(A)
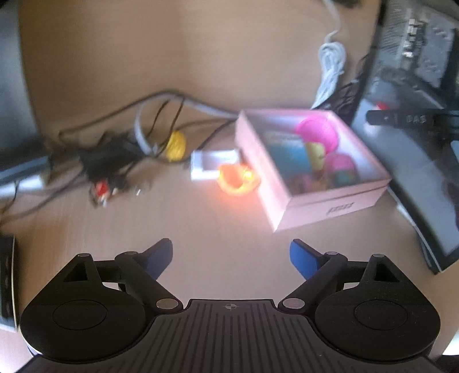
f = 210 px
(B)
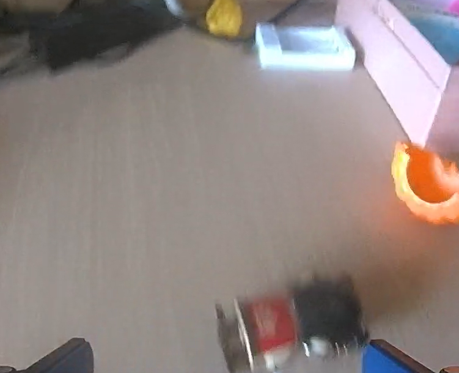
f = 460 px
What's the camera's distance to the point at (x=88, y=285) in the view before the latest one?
0.063 meters
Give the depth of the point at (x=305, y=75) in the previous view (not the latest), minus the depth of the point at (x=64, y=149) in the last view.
0.088 meters
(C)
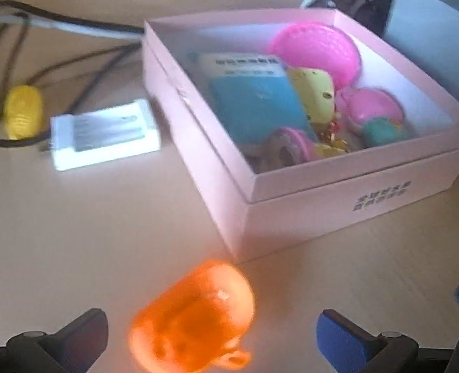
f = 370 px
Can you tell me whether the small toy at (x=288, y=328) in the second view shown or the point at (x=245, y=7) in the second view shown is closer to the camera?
the small toy at (x=288, y=328) in the second view shown
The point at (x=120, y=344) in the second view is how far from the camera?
0.200 meters
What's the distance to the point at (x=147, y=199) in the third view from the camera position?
0.243 meters
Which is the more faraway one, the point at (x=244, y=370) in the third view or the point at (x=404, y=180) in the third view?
the point at (x=404, y=180) in the third view
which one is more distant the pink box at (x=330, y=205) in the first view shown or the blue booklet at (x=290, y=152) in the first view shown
the blue booklet
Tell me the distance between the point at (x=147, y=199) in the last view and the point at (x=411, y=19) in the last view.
0.312 meters
